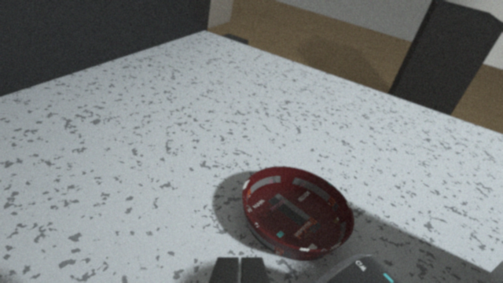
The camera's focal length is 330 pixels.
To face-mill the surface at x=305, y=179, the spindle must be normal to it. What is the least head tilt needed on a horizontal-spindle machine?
approximately 16°

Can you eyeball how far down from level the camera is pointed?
approximately 33°

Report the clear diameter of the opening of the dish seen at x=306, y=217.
approximately 10 centimeters

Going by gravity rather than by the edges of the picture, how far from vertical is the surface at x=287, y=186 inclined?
approximately 88°

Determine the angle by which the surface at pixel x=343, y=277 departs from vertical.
approximately 72°

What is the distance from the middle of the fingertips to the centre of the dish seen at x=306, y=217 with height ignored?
approximately 15 centimeters

